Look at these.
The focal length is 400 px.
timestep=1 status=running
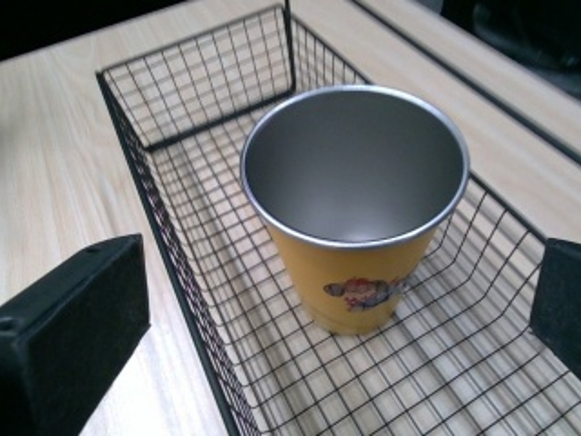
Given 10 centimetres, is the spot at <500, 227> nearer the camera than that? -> nope
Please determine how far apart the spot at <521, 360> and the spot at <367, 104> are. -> around 15.7 centimetres
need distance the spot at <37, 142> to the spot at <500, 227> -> around 38.5 centimetres
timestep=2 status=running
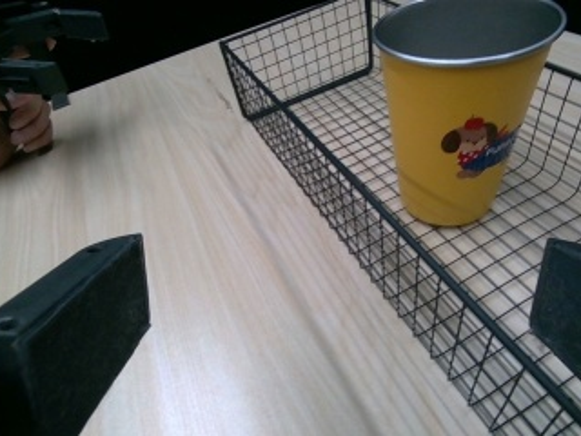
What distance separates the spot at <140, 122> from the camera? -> around 43.0 centimetres
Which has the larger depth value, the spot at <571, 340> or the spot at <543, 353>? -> the spot at <543, 353>
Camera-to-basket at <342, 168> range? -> around 18.4 centimetres
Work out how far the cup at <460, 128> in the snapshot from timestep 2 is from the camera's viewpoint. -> around 18.5 centimetres
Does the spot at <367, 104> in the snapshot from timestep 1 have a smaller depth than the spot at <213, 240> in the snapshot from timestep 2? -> yep
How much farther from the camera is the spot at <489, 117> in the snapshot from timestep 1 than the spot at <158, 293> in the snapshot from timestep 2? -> 5.9 centimetres
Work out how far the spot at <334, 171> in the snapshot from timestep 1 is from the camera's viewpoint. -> around 20.7 centimetres
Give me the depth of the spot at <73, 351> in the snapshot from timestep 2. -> around 6.5 centimetres
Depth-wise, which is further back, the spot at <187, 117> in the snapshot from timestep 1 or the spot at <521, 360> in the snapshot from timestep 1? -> the spot at <187, 117> in the snapshot from timestep 1
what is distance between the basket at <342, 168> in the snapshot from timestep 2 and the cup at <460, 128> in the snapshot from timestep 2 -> around 6.0 centimetres
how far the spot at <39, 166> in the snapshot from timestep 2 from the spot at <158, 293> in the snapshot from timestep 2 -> around 24.7 centimetres
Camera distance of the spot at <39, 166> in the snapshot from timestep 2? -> around 40.5 centimetres
